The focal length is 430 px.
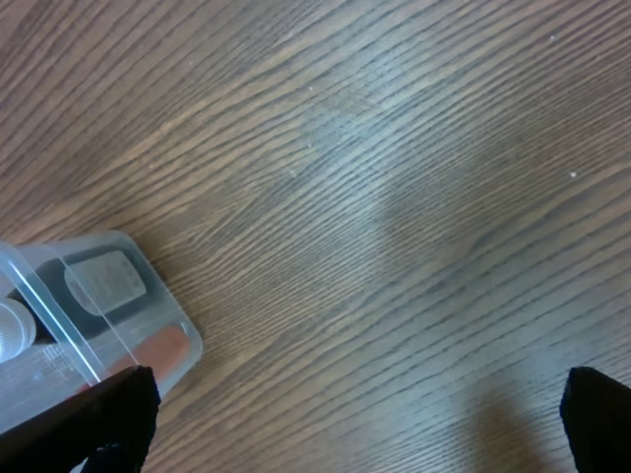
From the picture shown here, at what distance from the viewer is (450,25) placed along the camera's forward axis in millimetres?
238

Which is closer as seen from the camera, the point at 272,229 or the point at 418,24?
the point at 418,24

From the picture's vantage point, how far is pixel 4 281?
22.7cm

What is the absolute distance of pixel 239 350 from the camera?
317 mm

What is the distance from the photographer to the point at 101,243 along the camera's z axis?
0.30 metres

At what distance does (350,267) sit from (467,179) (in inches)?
3.68

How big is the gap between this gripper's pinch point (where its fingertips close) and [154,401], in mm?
46

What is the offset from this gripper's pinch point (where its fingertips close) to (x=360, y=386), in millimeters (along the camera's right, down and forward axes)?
(24, 72, 204)

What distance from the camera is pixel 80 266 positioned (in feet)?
0.86

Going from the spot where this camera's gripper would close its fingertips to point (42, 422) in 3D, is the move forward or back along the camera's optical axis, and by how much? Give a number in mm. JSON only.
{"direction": "back", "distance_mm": 23}

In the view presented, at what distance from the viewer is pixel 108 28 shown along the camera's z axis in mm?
292

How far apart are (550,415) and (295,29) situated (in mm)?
297

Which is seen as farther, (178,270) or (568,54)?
(178,270)

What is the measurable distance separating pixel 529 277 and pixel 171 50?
0.27 metres

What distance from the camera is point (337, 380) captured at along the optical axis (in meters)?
0.30

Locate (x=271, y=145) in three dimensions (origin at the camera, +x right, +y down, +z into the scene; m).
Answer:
(-0.028, -0.059, 0.279)

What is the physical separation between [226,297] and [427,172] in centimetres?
16.5

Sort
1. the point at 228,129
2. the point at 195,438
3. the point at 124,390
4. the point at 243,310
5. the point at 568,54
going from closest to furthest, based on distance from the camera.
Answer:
the point at 124,390 → the point at 568,54 → the point at 228,129 → the point at 243,310 → the point at 195,438

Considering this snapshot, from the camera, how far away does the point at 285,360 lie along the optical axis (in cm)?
31.0

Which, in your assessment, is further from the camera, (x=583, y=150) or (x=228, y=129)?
(x=228, y=129)

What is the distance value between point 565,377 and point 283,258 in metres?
0.20

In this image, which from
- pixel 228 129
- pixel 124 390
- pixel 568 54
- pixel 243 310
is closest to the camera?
pixel 124 390

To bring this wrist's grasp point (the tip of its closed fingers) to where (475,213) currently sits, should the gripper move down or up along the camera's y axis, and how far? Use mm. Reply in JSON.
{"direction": "up", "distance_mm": 49}

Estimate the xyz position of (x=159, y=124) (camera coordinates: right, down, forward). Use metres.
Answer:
(-0.104, -0.076, 0.297)

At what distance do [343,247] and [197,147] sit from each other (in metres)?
0.12

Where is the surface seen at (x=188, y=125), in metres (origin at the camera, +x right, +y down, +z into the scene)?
(-0.084, -0.074, 0.291)

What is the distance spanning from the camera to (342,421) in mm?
308
